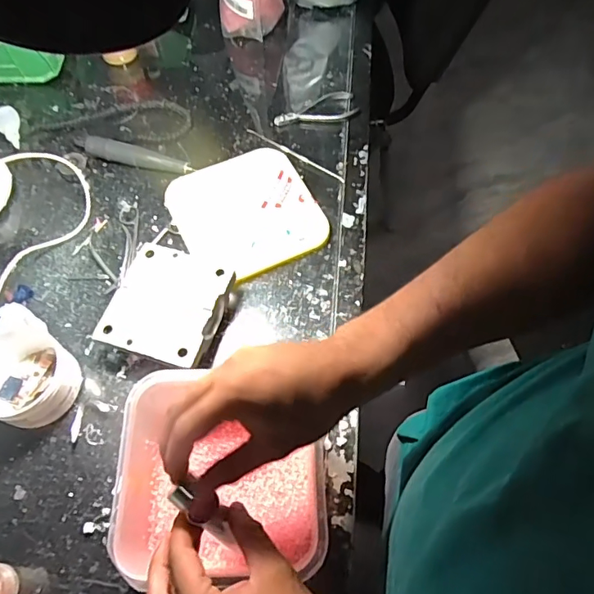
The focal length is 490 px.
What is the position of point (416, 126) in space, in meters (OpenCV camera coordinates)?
(0.421, -0.603, 1.722)

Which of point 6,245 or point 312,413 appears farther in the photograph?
point 6,245

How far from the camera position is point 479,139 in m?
1.802

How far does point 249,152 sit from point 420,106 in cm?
121.6

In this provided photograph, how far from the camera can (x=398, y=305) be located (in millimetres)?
342

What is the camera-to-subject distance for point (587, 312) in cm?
35.0

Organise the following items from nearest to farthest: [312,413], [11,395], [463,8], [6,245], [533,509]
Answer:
[533,509] → [312,413] → [11,395] → [6,245] → [463,8]

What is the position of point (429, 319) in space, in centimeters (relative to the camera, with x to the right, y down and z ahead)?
(9.0, 1.5, 33.0)

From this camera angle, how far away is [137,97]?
0.790 meters

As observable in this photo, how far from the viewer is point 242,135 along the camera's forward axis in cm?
71.4

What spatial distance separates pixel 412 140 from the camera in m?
1.733

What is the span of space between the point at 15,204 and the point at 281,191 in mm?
360

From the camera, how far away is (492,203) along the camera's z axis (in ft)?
5.464

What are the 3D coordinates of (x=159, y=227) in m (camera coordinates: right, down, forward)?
(-0.180, -0.091, 0.636)

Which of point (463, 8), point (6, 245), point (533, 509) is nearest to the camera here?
point (533, 509)

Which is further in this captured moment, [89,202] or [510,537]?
[89,202]

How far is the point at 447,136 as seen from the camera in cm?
177.7

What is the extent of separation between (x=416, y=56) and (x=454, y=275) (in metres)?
1.614

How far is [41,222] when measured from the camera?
2.130 feet

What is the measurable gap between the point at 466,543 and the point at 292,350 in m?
0.154

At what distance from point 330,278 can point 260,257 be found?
9.2 centimetres

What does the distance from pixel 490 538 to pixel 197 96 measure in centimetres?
72.0

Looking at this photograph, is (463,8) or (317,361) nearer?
(317,361)
